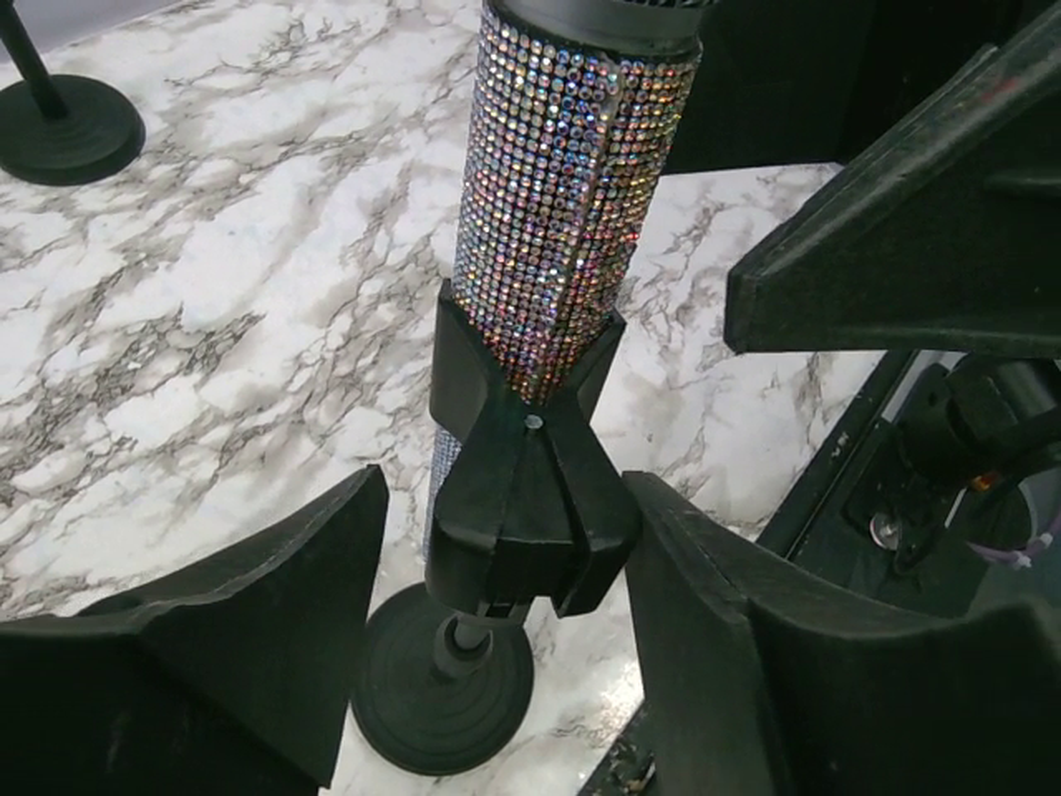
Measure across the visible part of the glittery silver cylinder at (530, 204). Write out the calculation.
Actual span ~ 3.4 cm
Edge pixels: (463, 192), (640, 225)
Apparent span = sqrt((640 - 463)**2 + (225 - 192)**2) = 180 px
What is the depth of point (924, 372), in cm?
58.5
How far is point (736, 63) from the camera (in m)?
0.158
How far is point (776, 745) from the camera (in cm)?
6.1
